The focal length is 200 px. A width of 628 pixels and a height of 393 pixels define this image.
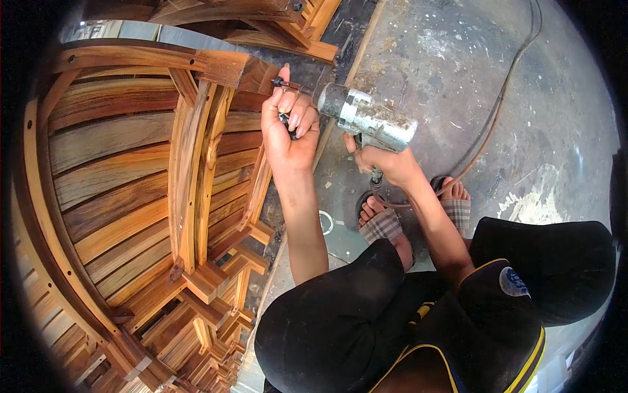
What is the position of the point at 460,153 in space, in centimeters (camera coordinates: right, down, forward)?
(37.5, -12.1, 42.4)

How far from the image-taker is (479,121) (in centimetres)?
37.7

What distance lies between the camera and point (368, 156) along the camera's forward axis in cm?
25.1

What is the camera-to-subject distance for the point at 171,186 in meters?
0.28

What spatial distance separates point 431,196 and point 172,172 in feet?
1.40

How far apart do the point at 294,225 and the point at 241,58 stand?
0.24 meters

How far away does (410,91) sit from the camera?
419 mm

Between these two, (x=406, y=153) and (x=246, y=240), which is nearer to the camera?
(x=406, y=153)

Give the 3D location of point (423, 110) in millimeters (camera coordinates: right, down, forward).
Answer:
(267, -223, 424)

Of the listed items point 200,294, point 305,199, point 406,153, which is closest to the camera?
point 406,153

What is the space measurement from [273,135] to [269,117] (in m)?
0.03

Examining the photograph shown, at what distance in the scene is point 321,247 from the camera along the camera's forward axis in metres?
0.35

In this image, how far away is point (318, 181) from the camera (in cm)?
58.0

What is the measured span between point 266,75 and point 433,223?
33.9 centimetres

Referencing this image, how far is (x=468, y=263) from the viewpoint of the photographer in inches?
11.27

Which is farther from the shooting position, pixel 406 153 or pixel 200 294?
pixel 200 294

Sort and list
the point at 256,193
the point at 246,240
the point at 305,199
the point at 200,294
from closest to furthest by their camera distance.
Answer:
the point at 305,199 → the point at 200,294 → the point at 256,193 → the point at 246,240

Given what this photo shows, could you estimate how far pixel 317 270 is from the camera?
352mm

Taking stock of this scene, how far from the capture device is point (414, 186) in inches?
10.65

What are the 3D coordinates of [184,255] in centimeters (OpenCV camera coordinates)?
(-29.5, 12.5, 35.8)

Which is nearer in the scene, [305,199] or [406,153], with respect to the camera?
[406,153]

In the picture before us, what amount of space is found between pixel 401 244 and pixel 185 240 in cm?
49.6

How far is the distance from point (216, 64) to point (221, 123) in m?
0.11
